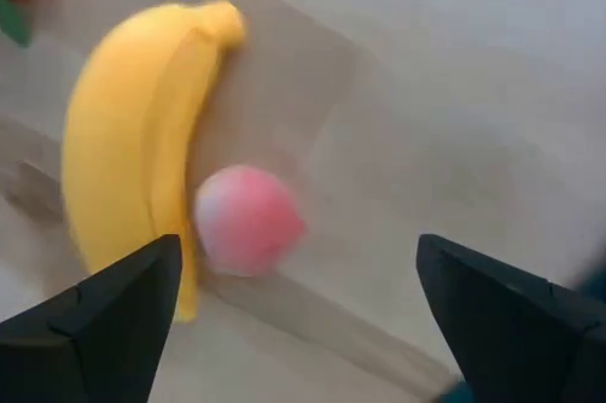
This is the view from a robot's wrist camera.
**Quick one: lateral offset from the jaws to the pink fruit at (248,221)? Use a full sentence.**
The arm's lateral step to align the jaws with the pink fruit at (248,221) is 1.7 cm to the left.

